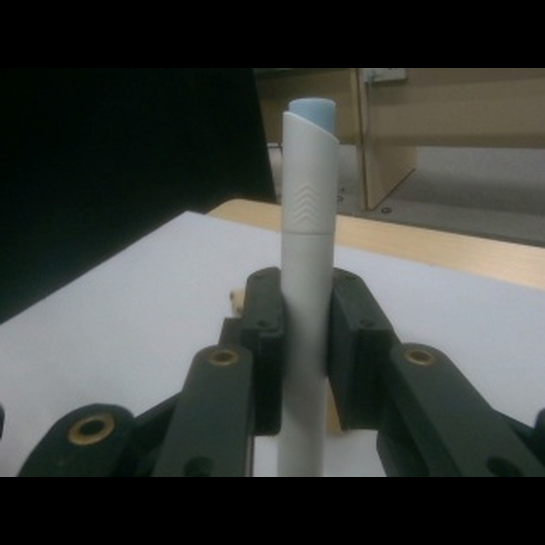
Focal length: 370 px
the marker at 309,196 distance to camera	8 centimeters
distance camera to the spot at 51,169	109 centimeters
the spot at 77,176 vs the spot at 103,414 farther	the spot at 77,176
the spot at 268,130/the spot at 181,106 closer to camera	the spot at 181,106
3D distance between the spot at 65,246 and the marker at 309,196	127 centimeters
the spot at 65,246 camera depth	116 centimeters
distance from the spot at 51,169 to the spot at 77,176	7 centimeters
